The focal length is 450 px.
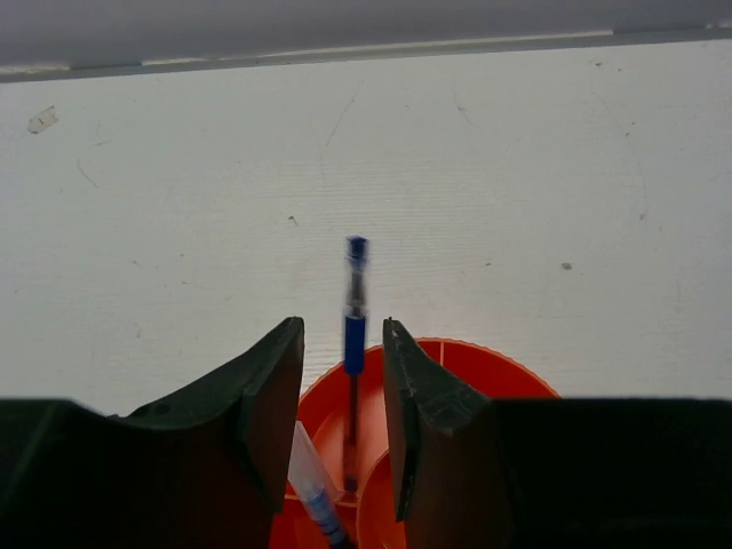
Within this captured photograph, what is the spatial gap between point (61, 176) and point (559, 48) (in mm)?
459

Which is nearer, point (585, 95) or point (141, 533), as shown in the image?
point (141, 533)

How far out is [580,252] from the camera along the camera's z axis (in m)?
0.325

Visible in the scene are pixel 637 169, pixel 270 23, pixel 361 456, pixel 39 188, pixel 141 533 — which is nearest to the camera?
pixel 141 533

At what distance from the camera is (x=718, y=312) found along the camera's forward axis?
30.1 cm

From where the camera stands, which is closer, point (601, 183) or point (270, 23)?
point (601, 183)

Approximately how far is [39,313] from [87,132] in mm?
174

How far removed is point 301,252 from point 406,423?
0.278 metres

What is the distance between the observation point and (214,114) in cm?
40.1

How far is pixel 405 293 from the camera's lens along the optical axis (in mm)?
321

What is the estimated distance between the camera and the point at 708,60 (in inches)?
15.28

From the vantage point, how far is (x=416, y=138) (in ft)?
1.230

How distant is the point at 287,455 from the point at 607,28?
491 millimetres

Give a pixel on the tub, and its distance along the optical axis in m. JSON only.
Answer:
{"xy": [492, 371], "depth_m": 0.207}

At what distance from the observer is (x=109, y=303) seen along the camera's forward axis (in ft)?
1.093

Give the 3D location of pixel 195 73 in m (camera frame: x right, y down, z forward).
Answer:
(-0.154, -0.194, 0.422)

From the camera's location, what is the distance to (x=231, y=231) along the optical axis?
35.1 cm

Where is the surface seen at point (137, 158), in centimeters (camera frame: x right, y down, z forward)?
(-19.0, -10.5, 38.7)
